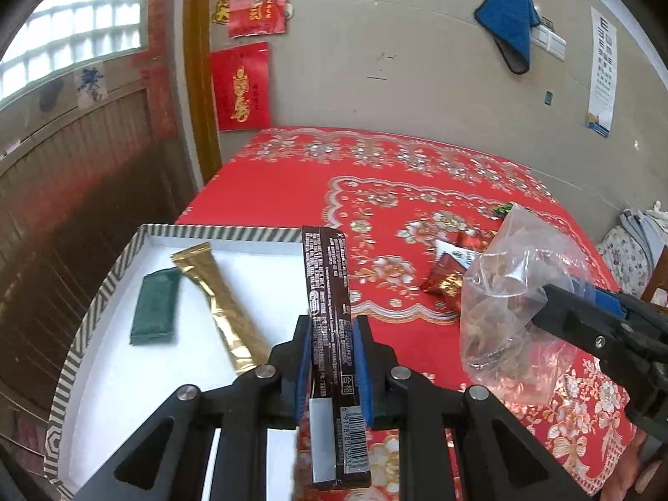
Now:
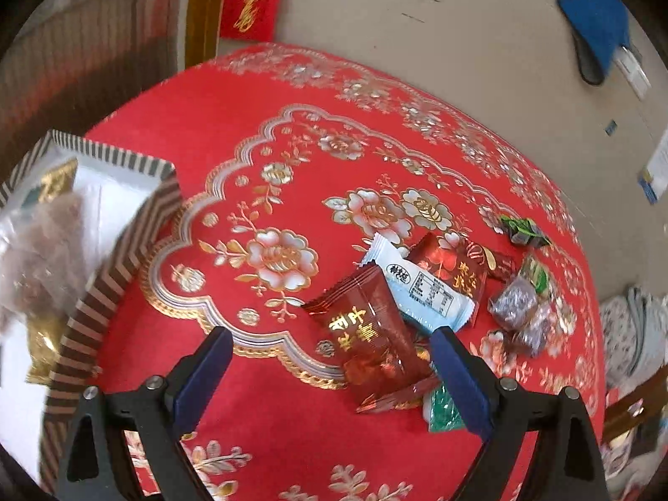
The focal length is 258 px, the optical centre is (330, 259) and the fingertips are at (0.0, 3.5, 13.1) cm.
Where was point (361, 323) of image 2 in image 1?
[455, 279]
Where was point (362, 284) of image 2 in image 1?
[444, 264]
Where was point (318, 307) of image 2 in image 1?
[428, 284]
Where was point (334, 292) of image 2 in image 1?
[432, 274]
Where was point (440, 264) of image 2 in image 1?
[473, 245]
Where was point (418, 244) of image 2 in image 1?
[456, 240]
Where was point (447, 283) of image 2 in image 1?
[481, 252]
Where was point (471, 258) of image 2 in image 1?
[486, 237]
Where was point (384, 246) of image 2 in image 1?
[444, 244]
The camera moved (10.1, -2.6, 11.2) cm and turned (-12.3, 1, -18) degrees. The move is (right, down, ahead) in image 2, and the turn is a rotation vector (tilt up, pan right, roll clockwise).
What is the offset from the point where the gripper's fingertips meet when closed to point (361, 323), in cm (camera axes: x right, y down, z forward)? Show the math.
In image 1: (455, 279)
Lens distortion: too large to triangulate
Depth by eye ≈ 13.1 cm
Right of the camera = (x - centre x) * depth / focal length = (361 - 330) * 13.1 / 258 = 1.6 cm
Down from the camera = (y - centre y) * depth / focal length = (323 - 259) * 13.1 / 258 = 3.2 cm
From the fingertips = (right, down, depth) - fingertips = (1.6, 3.2, 13.1) - (0.0, 3.5, 13.1) = (1.6, -0.3, 0.0) cm
If I closed now, would that point be between the fingertips? yes
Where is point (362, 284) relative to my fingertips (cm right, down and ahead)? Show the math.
In image 1: (444, 264)
Lens distortion: too large to triangulate
Depth by eye ≈ 14.3 cm
Right of the camera = (x - centre x) * depth / focal length = (362 - 330) * 14.3 / 258 = 1.8 cm
Down from the camera = (y - centre y) * depth / focal length = (284 - 259) * 14.3 / 258 = 1.4 cm
From the fingertips = (right, down, depth) - fingertips = (1.8, 1.4, 14.3) - (0.0, 3.5, 13.1) = (1.8, -2.1, 1.2) cm
If I closed now, would that point be between the fingertips? no
